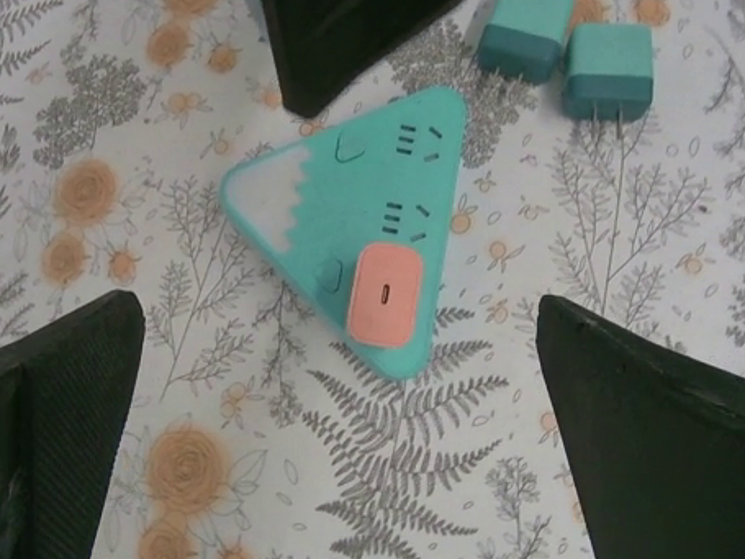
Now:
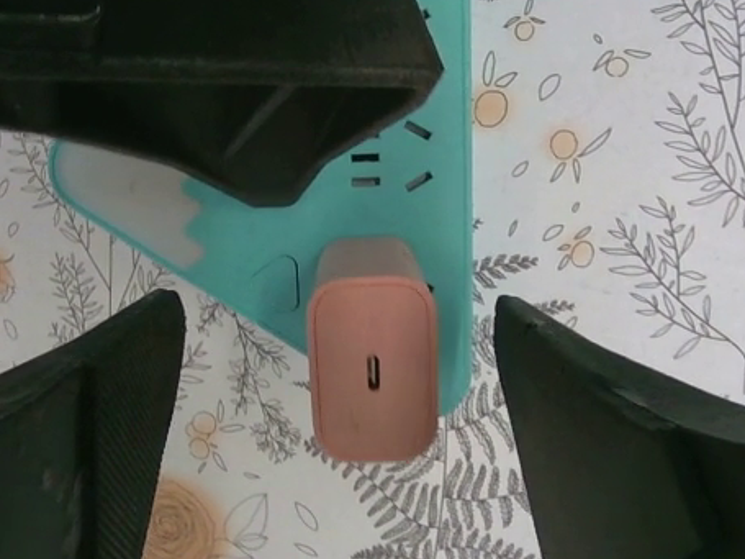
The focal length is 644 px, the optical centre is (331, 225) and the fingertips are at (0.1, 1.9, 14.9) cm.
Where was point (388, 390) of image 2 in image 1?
[392, 308]
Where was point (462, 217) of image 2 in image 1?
[435, 279]
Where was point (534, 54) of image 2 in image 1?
[488, 199]
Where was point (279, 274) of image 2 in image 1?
[330, 269]
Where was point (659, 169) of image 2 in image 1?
[548, 273]
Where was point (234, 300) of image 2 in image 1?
[301, 283]
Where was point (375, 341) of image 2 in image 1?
[391, 278]
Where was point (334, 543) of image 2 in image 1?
[306, 495]
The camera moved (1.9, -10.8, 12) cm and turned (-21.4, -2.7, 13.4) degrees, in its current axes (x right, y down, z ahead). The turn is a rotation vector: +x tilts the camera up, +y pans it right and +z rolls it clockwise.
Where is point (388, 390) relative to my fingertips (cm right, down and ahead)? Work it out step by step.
Same point in image 1: (392, 308)
Lens distortion: small
Corrected for the turn = (392, 308) rotated by (21.4, 2.7, -13.4) degrees = (414, 45)
Shift in y = 45 − 390 = -345 px
Pixels from centre = 45 − 225 = -180 px
Depth = (focal length × move down − pixels from centre × move ahead) / shift = (644 × (-10.8) − (-180) × 12) / (-345) = (-6955.2 − (-2160)) / (-345) = -4795.2 / (-345) = 13.9 cm
Right of the camera = (x − centre x) × depth / focal length = (388 − 331) × 13.9 / 644 = 1.2 cm
Down from the camera = (y − centre y) × depth / focal length = (390 − 225) × 13.9 / 644 = 3.6 cm
Offset = (right, down, depth) − fingertips = (1.2, 3.6, 13.9) − (0.1, 1.9, 14.9) = (1.1, 1.7, -1.0) cm
Is that point where the fingertips would close? yes
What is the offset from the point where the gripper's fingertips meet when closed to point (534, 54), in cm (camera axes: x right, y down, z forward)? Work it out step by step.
Same point in image 1: (488, 199)
Lens distortion: small
Corrected for the turn = (488, 199) rotated by (21.4, 2.7, -13.4) degrees = (497, -104)
Shift in y = -104 − 54 = -158 px
Pixels from centre = -104 − 225 = -329 px
Depth = (focal length × move down − pixels from centre × move ahead) / shift = (644 × (-10.8) − (-329) × 12) / (-158) = (-6955.2 − (-3948)) / (-158) = -3007.2 / (-158) = 19.0 cm
Right of the camera = (x − centre x) × depth / focal length = (534 − 331) × 19.0 / 644 = 6.0 cm
Down from the camera = (y − centre y) × depth / focal length = (54 − 225) × 19.0 / 644 = -5.0 cm
Offset = (right, down, depth) − fingertips = (6.0, -5.0, 19.0) − (0.1, 1.9, 14.9) = (5.9, -6.9, 4.1) cm
Is that point where the fingertips would close? no
